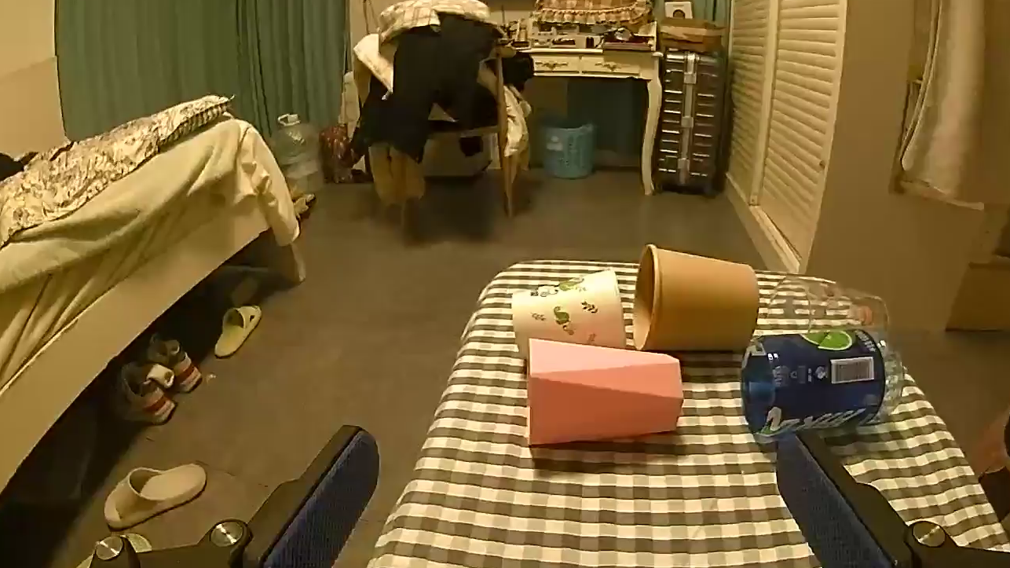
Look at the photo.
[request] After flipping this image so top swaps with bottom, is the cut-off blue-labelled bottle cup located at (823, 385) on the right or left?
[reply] Right.
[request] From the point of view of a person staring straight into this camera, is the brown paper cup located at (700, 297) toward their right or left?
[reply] Left.
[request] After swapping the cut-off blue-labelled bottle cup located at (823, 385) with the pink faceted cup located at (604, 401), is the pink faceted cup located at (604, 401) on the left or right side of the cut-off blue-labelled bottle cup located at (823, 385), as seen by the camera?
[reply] Right.
